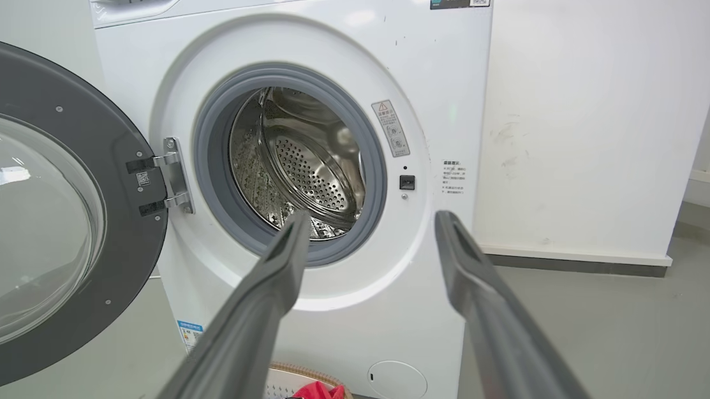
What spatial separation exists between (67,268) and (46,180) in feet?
0.443

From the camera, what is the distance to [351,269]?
1.824 ft

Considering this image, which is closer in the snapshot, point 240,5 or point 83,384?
point 240,5

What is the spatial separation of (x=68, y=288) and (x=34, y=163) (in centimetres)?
19.1

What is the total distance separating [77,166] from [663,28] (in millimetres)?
1274

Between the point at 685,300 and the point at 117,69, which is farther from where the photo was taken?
the point at 685,300

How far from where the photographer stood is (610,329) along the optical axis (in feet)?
2.560

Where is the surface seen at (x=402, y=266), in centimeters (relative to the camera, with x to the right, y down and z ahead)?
(7.5, 10.7, 50.8)

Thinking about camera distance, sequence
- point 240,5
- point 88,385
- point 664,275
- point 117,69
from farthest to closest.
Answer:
point 664,275
point 88,385
point 117,69
point 240,5

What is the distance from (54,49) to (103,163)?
0.919 meters

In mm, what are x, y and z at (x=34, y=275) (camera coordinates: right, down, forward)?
(-455, 108, 444)

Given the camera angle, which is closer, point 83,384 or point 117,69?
point 117,69

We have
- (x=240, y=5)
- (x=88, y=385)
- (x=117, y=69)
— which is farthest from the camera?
(x=88, y=385)

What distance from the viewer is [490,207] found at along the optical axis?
3.450 ft

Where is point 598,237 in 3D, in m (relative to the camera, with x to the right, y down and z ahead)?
(0.783, 0.122, 0.978)

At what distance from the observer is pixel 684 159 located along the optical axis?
0.828m

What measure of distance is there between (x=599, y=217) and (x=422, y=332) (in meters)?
0.794

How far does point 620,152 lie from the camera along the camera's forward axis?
873 millimetres

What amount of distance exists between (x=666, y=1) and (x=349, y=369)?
3.763 feet

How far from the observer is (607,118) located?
85.4 centimetres

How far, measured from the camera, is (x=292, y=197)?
96.6 centimetres

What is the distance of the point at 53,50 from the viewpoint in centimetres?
102.0

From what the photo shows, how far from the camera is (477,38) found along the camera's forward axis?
1.199 feet
